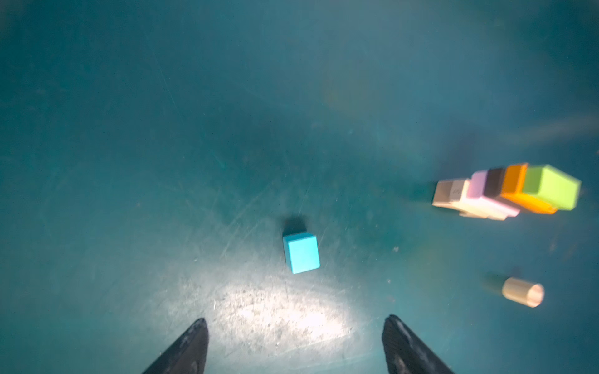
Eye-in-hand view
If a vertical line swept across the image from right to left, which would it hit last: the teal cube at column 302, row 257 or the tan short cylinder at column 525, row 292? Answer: The teal cube
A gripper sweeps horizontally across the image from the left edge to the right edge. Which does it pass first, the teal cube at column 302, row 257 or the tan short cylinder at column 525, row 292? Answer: The teal cube
